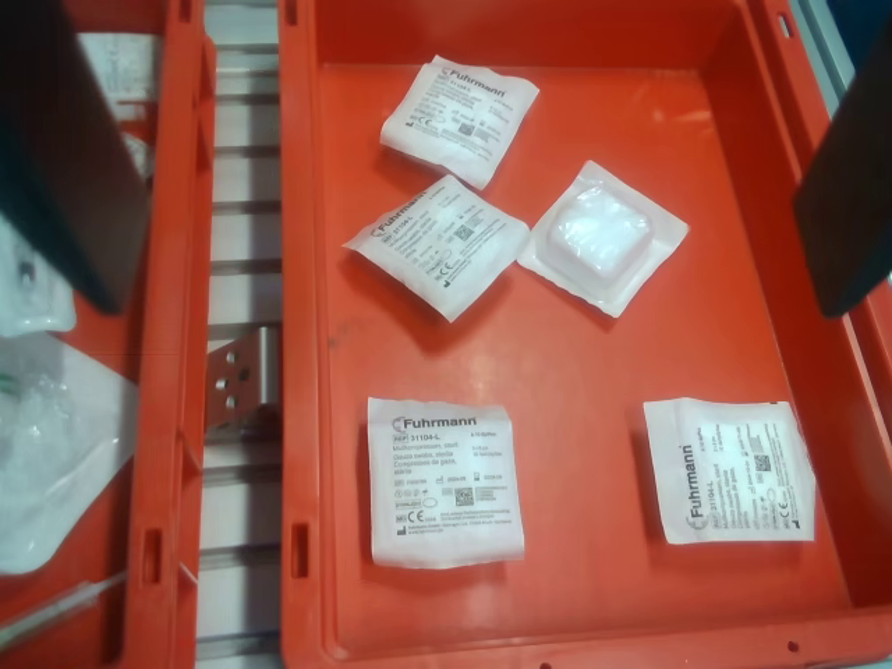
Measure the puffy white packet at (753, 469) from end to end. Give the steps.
True size ≈ 8.0 cm
Edges: (655, 471), (810, 468)
Apparent size = sqrt((810 - 655)^2 + (471 - 468)^2) = 155 px
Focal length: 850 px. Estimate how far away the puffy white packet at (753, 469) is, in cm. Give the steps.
Depth = focal length * true size / apparent size = 850 * 8.0 / 155 = 43.9 cm
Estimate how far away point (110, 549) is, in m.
0.398
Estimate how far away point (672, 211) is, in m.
0.525
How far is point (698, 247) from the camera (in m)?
0.514
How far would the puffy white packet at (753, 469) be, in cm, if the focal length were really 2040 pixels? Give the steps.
Depth = focal length * true size / apparent size = 2040 * 8.0 / 155 = 105.3 cm
